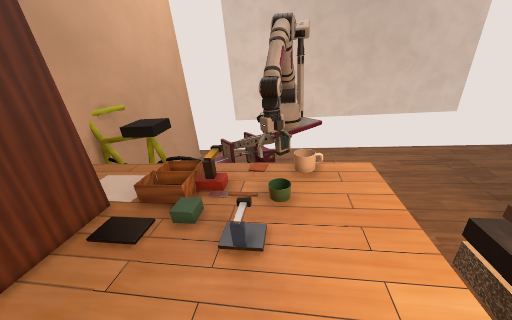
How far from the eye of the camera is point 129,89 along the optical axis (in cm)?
159.5

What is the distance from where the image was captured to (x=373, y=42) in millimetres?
3779

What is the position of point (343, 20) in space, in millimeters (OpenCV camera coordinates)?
(1547, -2466, 3708)

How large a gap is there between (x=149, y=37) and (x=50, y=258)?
6.135 feet

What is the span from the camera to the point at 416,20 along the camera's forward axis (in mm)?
3559

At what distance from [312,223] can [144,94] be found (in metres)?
1.750

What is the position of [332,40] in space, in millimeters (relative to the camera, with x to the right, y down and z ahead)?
(1407, -2198, 3859)

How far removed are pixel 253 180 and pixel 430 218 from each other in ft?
5.018

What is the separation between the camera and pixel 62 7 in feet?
3.713

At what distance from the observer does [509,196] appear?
1.712m

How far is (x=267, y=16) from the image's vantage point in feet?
12.637

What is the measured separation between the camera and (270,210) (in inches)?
26.56

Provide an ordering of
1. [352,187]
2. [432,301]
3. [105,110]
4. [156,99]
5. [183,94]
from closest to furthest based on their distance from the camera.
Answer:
[432,301], [352,187], [105,110], [156,99], [183,94]

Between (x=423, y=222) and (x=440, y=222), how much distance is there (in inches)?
4.46

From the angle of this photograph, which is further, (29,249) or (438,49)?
(438,49)

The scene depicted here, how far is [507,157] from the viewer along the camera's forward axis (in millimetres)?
2286

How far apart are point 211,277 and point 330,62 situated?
4405 millimetres

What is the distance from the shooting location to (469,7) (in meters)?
3.390

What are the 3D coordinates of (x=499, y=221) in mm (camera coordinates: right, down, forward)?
(617, 156, 531)

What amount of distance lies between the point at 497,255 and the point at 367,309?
0.355 metres

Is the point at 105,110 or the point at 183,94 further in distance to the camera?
the point at 183,94

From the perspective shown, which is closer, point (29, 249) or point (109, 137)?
point (29, 249)

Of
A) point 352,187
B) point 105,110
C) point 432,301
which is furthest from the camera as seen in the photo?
point 105,110
